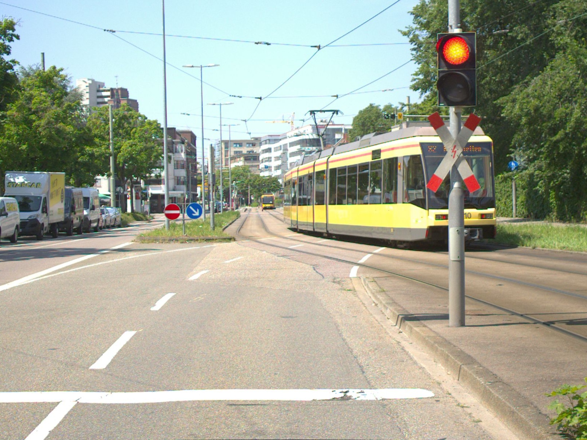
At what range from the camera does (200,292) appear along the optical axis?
65.2ft

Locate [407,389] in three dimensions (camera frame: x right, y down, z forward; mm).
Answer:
(895, 1326, 9889)

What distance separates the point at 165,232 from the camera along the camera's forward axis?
45.5 metres

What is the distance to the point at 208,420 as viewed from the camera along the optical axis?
8.53 meters

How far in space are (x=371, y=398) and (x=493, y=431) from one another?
4.72ft

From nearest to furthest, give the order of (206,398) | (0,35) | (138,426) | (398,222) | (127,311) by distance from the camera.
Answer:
(138,426)
(206,398)
(127,311)
(398,222)
(0,35)

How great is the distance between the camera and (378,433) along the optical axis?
323 inches

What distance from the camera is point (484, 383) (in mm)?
9416

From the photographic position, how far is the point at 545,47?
54721mm

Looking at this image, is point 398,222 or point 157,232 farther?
point 157,232

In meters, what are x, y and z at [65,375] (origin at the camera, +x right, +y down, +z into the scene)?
(-1.96, 1.32, 10.75)

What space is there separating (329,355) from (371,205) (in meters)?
27.3

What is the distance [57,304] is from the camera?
1810 centimetres

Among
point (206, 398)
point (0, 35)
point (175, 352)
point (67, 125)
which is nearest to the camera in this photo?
point (206, 398)

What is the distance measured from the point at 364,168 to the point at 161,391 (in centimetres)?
3096

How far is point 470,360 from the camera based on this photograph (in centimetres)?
1051

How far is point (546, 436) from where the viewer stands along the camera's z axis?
7357mm

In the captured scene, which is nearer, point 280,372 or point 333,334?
point 280,372

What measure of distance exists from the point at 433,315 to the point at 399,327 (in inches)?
16.7

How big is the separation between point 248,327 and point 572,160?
40.7 meters

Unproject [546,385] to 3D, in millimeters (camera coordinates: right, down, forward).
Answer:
(1791, 1168, 8952)

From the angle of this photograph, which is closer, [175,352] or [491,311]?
[175,352]

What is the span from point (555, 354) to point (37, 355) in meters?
4.92
